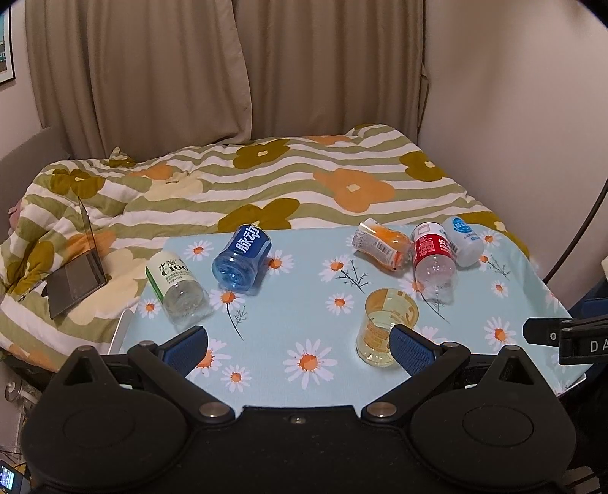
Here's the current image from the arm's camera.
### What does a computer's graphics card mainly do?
It renders images for the display.

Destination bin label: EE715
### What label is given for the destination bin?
The label is EE715.

### What depth would a depth sensor at the camera report for the striped floral quilt near (265, 183)?
0.991 meters

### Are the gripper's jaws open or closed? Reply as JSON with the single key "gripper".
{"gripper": "open"}

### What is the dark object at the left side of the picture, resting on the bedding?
It is an open laptop.

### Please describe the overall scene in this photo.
A robot gripper faces a table with a light blue daisy-print cover, on which several plastic bottles and a clear cup are scattered. Behind the table is a bed with a striped, flowery quilt, and brown curtains hang at the back of the room.

### Let me know the depth of the laptop near (76, 277).
0.673 meters

### Is the daisy-print table near (289, 311) at less than 0.3 meters from the camera? Write 1 for yes and 0 for no.
0

